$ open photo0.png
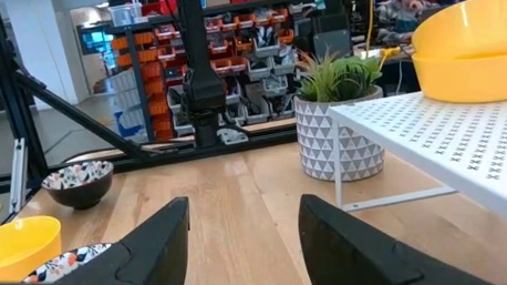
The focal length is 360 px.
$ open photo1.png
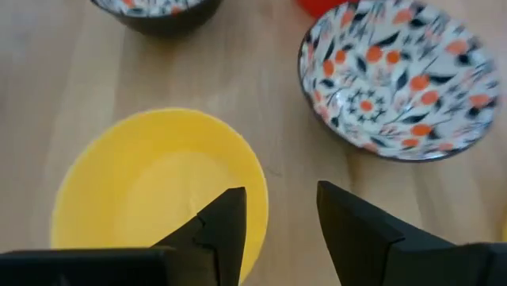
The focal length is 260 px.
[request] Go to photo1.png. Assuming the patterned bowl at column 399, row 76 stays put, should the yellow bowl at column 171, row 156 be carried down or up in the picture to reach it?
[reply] Up.
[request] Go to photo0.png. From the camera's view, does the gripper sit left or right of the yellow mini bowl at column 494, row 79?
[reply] Left.
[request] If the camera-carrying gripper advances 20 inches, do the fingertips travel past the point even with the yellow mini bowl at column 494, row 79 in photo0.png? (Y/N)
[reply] Y.
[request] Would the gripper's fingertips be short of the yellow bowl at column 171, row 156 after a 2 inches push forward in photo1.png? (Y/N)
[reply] Y.
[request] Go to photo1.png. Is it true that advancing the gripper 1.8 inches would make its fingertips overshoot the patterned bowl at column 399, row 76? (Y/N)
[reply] N.
